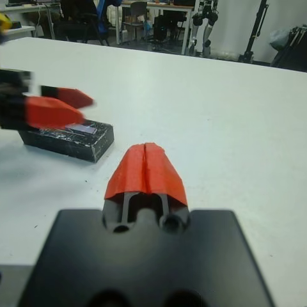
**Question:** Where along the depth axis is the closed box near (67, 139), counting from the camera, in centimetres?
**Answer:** 22.2

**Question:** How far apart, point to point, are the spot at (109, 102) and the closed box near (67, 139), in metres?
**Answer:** 0.161

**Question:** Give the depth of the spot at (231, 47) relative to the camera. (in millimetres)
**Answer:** 3131

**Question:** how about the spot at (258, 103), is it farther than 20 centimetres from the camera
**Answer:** Yes.

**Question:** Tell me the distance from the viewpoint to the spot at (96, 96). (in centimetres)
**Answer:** 37.4

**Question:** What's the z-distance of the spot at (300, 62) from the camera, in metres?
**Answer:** 1.681

